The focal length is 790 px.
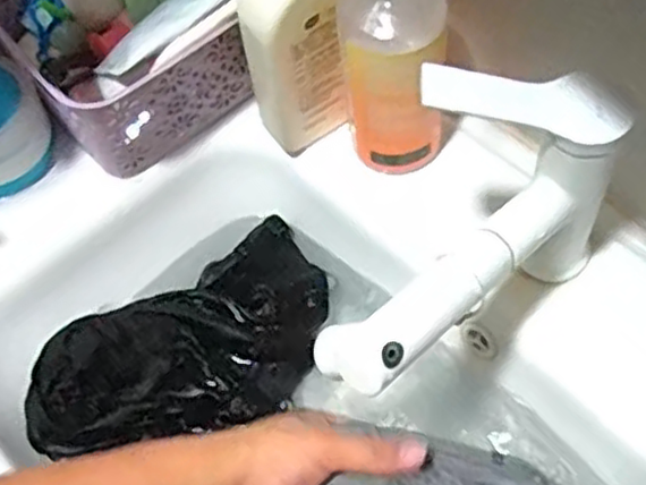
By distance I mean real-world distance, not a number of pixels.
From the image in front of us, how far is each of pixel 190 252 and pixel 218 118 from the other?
0.360 feet

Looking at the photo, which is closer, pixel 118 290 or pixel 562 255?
pixel 562 255

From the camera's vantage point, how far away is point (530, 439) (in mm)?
559

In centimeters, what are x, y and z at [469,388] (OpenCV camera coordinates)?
(10.8, 10.7, 57.9)

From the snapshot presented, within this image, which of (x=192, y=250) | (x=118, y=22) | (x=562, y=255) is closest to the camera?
(x=562, y=255)

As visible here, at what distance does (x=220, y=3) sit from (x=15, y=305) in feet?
0.839

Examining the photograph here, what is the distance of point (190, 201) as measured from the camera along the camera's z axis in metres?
0.626

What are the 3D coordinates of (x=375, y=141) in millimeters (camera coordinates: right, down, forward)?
(38, -72, 564)

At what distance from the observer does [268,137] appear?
638mm

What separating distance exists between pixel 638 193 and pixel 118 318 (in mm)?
374

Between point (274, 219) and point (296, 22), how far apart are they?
191mm

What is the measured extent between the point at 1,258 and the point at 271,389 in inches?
8.48

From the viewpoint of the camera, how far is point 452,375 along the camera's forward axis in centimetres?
58.4

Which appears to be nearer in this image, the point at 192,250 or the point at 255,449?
the point at 255,449

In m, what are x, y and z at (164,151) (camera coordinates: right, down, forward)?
(-0.120, -0.069, 0.603)

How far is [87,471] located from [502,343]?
300 millimetres

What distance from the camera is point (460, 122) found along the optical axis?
0.600 metres

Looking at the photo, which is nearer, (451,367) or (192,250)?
(451,367)

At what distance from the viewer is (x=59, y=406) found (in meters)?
0.539

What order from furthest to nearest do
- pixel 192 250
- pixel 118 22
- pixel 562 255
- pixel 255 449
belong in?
1. pixel 192 250
2. pixel 118 22
3. pixel 562 255
4. pixel 255 449

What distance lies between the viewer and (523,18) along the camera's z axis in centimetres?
49.9

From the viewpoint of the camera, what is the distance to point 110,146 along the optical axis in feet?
1.825

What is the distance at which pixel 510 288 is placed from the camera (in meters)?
0.547
